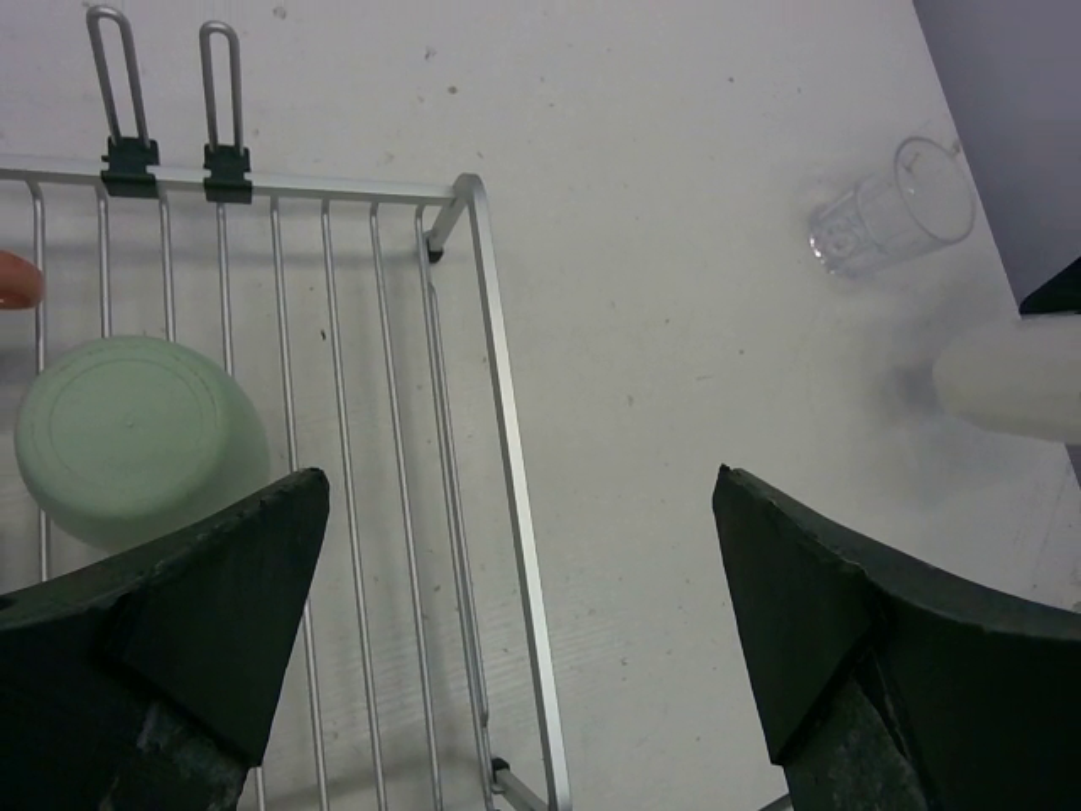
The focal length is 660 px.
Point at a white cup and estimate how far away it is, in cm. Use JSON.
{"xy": [1014, 382], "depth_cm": 41.5}
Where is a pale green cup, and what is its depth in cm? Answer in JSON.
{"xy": [137, 436], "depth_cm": 18.2}
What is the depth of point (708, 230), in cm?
49.1
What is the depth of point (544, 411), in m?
0.405
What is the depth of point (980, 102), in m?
0.678
